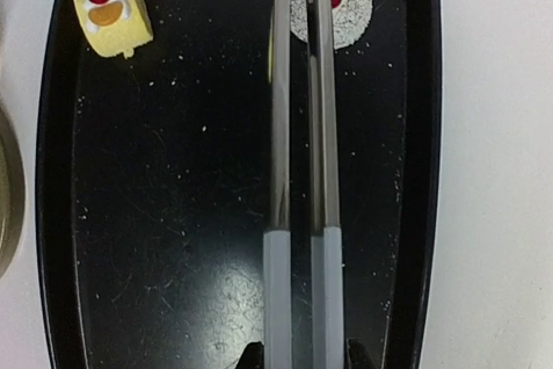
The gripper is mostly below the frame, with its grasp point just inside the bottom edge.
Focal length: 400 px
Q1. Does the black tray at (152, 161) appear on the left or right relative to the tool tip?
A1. left

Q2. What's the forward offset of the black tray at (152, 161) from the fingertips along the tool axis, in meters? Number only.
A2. 0.146

